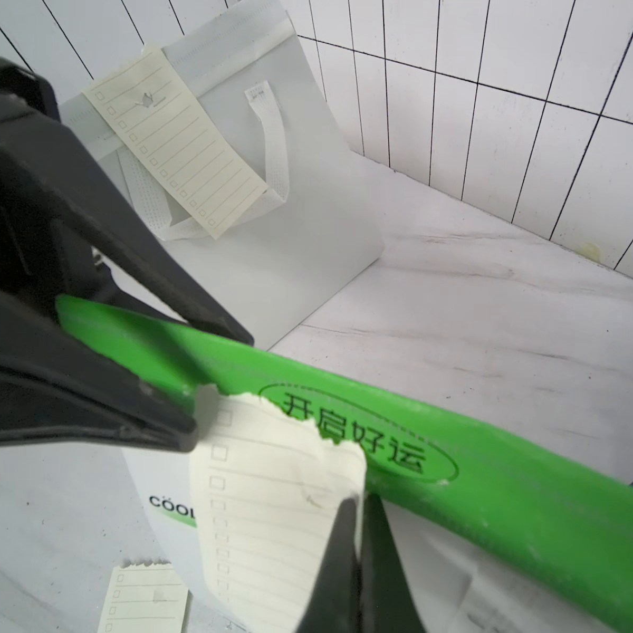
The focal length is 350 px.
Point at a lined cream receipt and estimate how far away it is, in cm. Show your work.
Position in the image: (145, 102)
Edge pixels: (146, 168), (208, 117)
Size in pixels = √((208 − 146)² + (168 − 117)²) = 80 px
Real size ≈ 6.7 cm
Depth = focal length × real size ÷ size in pixels = 350 × 6.7 ÷ 80 = 29.3 cm
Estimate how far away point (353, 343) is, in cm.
39.1
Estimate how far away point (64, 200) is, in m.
0.093
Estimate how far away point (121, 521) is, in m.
0.322
